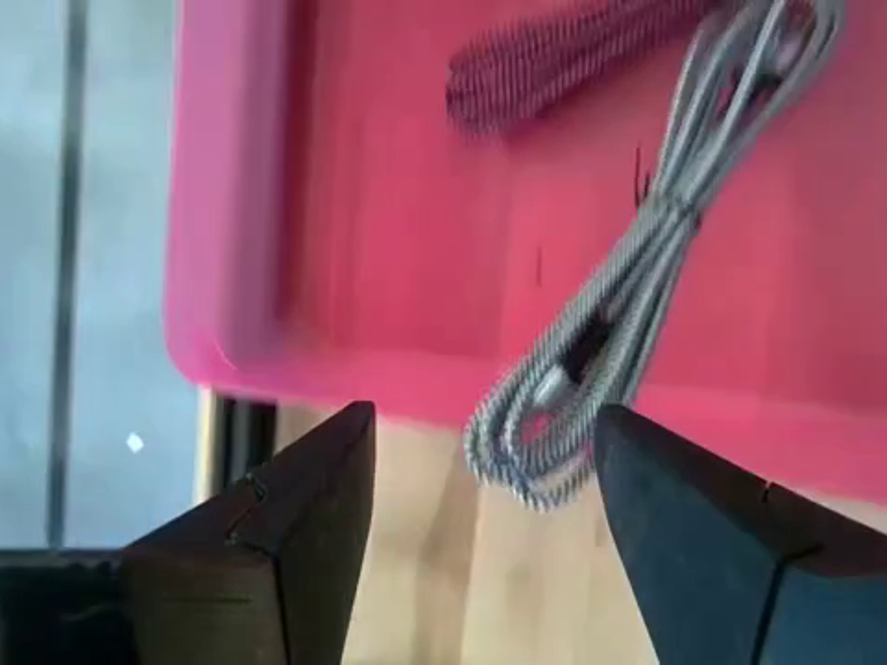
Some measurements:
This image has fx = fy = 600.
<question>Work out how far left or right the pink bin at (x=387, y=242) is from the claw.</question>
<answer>The off-center distance of the pink bin from the gripper centerline is 0.029 meters to the left.</answer>
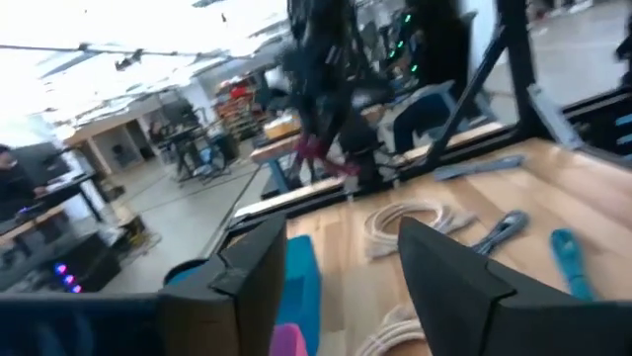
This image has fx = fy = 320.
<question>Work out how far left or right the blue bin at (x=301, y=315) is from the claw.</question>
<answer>The off-center distance of the blue bin at (x=301, y=315) from the gripper centerline is 0.029 meters to the left.</answer>
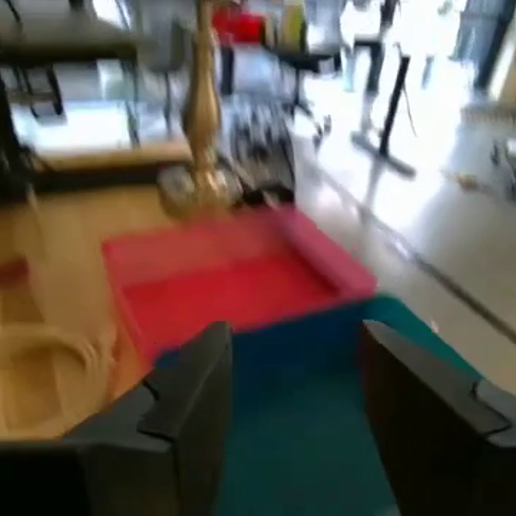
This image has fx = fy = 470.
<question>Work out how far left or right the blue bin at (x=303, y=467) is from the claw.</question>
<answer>The off-center distance of the blue bin from the gripper centerline is 0.026 meters to the right.</answer>
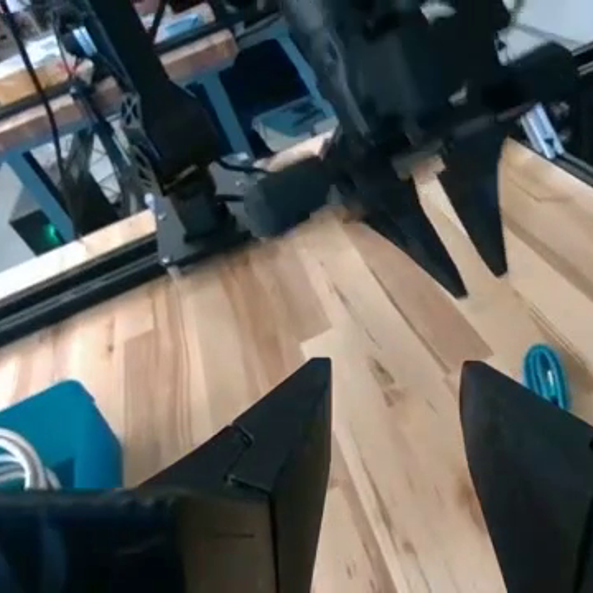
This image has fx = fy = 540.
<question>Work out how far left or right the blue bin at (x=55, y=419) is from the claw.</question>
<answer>The off-center distance of the blue bin at (x=55, y=419) from the gripper centerline is 0.245 meters to the left.</answer>
